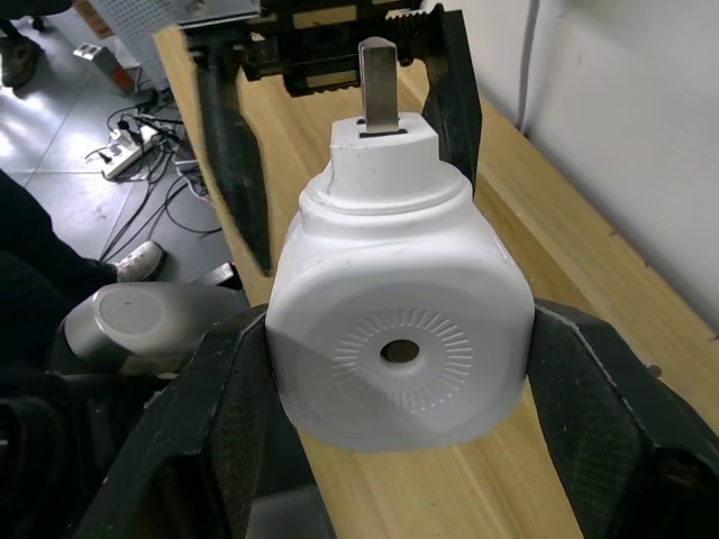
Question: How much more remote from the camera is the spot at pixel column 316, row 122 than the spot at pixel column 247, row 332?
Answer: 385 mm

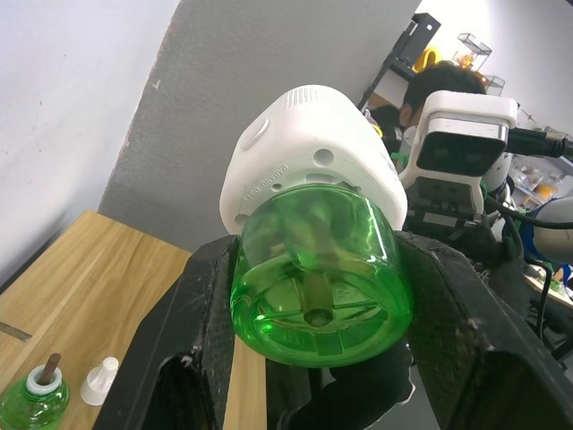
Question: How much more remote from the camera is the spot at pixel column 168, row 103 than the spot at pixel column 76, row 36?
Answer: 324 mm

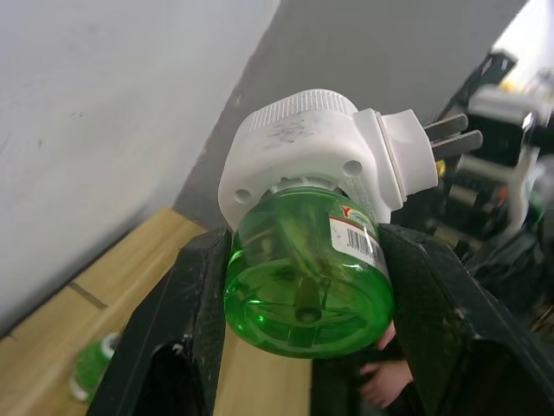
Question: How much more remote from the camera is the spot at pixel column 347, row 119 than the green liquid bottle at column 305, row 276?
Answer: 31 mm

